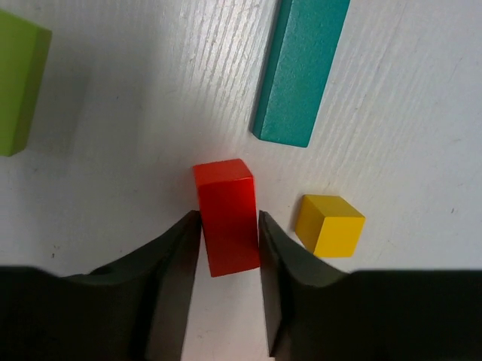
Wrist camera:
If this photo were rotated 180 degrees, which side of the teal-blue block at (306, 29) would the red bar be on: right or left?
right
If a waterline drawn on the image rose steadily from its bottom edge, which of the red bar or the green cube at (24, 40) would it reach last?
the green cube
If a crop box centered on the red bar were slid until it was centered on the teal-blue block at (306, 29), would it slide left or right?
right
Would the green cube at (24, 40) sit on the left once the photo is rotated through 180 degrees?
no
